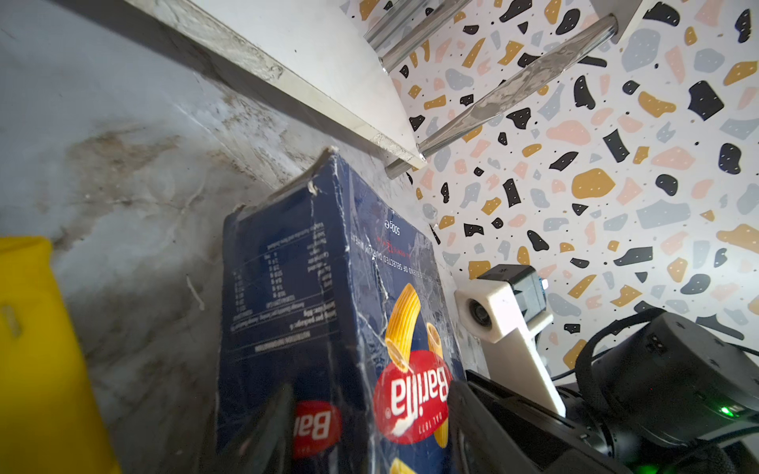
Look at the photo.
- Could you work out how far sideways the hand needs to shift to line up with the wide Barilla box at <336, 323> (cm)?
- 1.1 centimeters left
